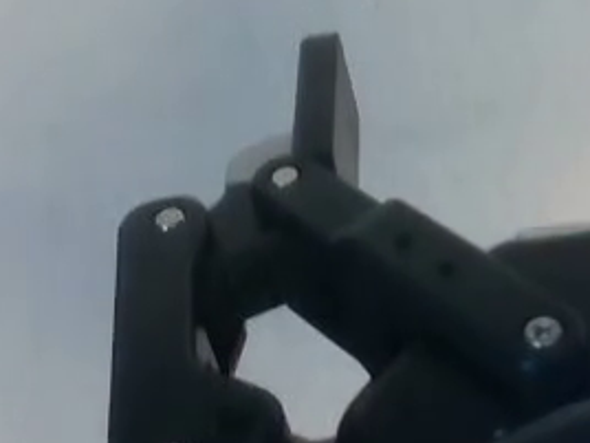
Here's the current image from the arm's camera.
- The surface at (423, 173) — depth? A rough figure will do.
- Approximately 38 centimeters.
- Can you tell how far the surface at (25, 155) is from the camera? A rough figure will do.
- Approximately 41 centimeters.
- What depth would a depth sensor at the camera report for the surface at (564, 195)? A rough figure will do.
- Approximately 38 centimeters.
- What's the camera depth reading for the surface at (102, 73)? A rough figure will do.
- Approximately 38 centimeters.
